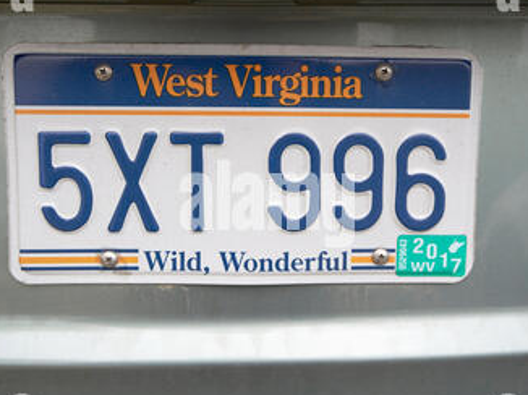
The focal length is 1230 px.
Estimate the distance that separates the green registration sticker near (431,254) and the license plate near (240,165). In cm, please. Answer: 14.1 centimetres
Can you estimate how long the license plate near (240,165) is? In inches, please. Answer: 11.8 inches
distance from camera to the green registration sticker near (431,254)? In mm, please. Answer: 818 millimetres
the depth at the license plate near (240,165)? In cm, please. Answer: 79.7 centimetres
